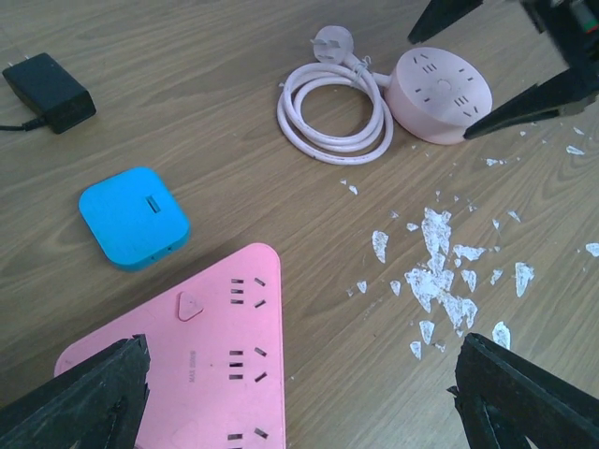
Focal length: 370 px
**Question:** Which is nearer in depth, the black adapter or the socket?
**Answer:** The socket

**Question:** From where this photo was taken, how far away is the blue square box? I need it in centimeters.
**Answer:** Approximately 24.4 centimetres

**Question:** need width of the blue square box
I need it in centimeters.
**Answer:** Approximately 5.7 centimetres

